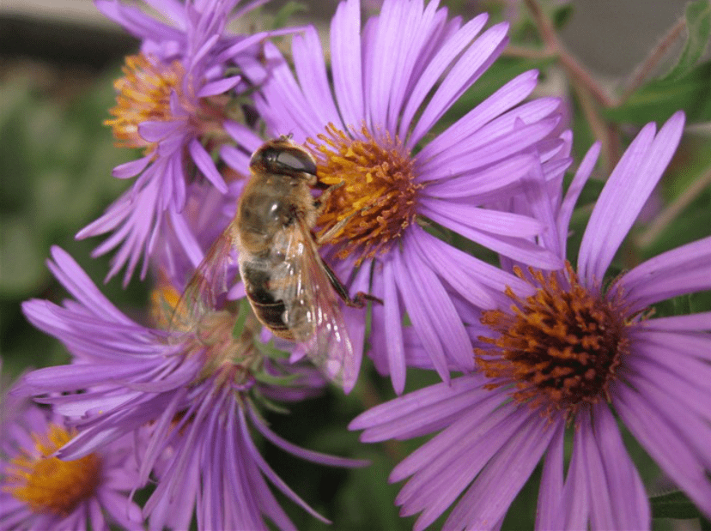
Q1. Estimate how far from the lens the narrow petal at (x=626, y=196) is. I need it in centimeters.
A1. 7.2

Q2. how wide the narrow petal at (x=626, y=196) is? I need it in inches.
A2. 0.1

